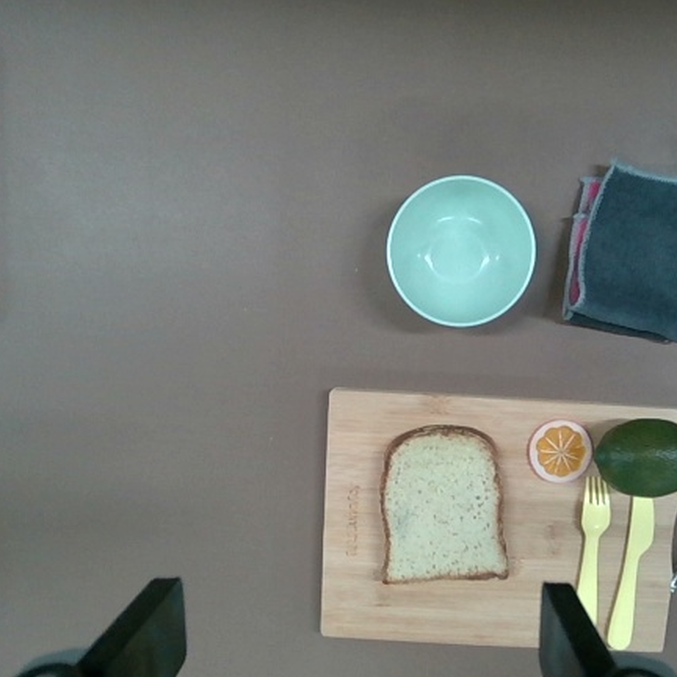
Input: How wide is the blue bowl from the gripper's point of view in inches?
Output: 4.7 in.
Input: Camera distance of the wooden cutting board in inches?
Output: 22.6 in.
Input: Is the bread's width under 3.1 in? Write 1 for yes and 0 for no.
Output: 0
